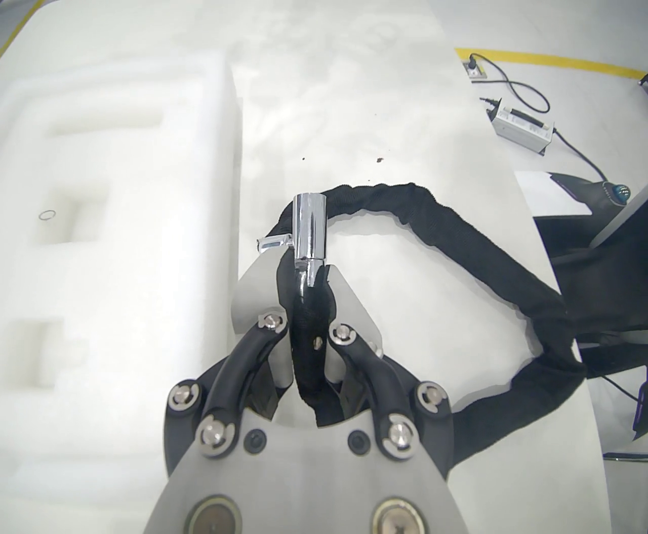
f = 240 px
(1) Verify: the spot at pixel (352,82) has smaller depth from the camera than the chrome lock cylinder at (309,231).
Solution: No
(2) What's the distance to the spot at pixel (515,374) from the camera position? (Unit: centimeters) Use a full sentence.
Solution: The spot at pixel (515,374) has a depth from the camera of 16.0 centimeters.
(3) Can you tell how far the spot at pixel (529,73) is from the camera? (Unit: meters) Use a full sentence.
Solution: From where the picture was taken, the spot at pixel (529,73) is about 1.099 meters away.
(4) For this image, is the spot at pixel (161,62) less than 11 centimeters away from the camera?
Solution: No
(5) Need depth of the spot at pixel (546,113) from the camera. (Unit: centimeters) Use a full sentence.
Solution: From the viewpoint of this photo, the spot at pixel (546,113) is 100.9 centimeters away.
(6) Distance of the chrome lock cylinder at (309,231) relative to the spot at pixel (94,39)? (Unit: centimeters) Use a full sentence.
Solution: The distance separating the spot at pixel (94,39) and the chrome lock cylinder at (309,231) is roughly 41.0 centimeters.
